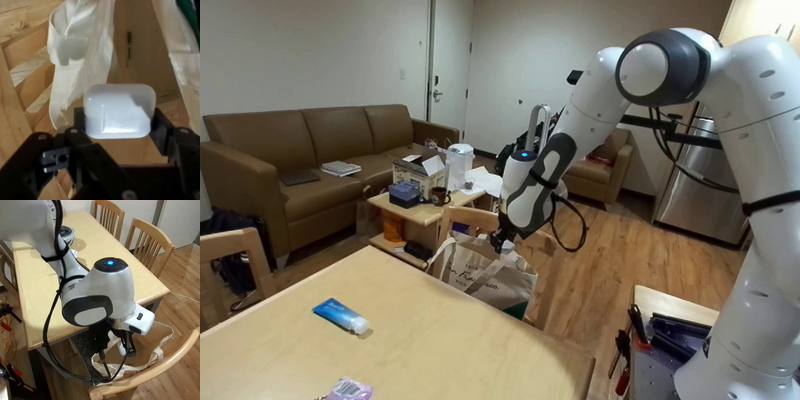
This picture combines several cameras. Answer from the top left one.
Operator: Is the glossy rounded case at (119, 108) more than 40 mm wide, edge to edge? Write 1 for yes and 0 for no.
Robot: 1
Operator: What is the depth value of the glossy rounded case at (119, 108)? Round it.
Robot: Its depth is about 15 cm.
